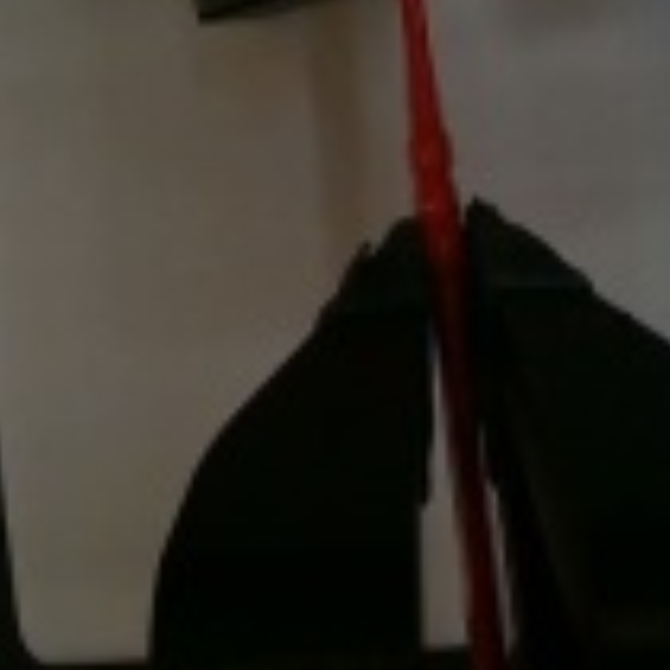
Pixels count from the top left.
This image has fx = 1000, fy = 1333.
The camera sees the surface at (252, 462) at a depth of 3.4 inches.
The distance from the camera to the surface at (271, 111) comes out to 9.0 inches.
From the viewpoint of this photo, the surface at (475, 175) is 8.6 inches away.
The surface at (488, 92) sits 8.4 inches from the camera.
